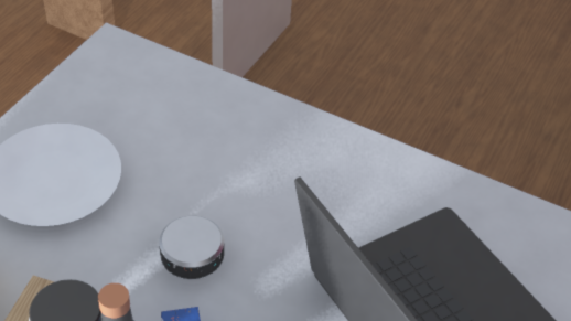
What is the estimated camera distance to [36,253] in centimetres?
118.1

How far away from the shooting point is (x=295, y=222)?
4.073 ft

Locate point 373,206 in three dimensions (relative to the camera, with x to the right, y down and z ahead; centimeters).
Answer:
(12.2, 6.5, 126.8)

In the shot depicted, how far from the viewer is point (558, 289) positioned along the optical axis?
1189mm

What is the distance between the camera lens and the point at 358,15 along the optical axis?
2.748 meters

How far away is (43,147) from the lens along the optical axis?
130.3 centimetres

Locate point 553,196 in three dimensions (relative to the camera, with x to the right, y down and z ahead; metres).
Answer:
(0.665, 0.090, 2.286)

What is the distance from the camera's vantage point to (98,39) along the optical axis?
1.487 meters

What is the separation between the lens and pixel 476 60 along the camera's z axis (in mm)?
2632

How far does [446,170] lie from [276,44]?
1.386m

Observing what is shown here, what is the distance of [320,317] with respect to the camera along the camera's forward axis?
1139mm

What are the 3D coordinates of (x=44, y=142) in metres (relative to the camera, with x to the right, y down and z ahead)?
(-0.353, -0.026, 1.306)

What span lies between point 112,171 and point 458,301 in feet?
1.648

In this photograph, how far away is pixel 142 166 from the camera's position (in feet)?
4.258
